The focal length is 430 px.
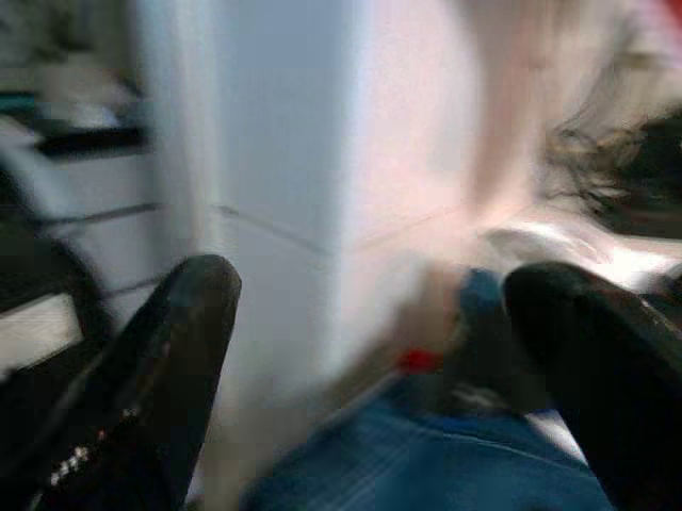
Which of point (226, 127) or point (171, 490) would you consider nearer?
point (171, 490)

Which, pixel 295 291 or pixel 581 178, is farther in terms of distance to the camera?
pixel 581 178

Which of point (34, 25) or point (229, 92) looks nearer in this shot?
point (229, 92)

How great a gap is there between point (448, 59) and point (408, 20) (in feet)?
0.194

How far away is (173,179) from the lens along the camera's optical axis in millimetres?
335

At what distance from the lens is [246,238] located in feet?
1.046

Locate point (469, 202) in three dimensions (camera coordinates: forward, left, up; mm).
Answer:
(432, -128, 48)

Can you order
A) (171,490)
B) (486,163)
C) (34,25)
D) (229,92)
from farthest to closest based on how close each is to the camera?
(34,25) → (486,163) → (229,92) → (171,490)

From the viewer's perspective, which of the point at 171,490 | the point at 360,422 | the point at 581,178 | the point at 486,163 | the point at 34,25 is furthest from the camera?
the point at 34,25

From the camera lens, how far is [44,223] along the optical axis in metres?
0.349

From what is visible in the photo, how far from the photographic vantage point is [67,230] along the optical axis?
0.368m

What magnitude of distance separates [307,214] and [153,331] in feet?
0.734

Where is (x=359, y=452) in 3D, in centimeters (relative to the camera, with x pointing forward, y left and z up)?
(19.0, -0.8, -9.0)

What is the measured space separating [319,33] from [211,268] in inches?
7.78

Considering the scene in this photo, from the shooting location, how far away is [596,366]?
0.240 ft

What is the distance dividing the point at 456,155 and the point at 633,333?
0.334 m

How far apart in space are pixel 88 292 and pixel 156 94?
199mm

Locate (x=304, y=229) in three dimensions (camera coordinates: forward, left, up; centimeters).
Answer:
(29.3, 2.5, 1.4)

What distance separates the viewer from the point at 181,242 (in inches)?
14.14

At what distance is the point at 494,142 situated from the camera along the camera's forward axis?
428 millimetres

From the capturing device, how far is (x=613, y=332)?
68mm

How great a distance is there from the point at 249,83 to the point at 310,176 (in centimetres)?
6.9

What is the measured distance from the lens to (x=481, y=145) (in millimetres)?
406
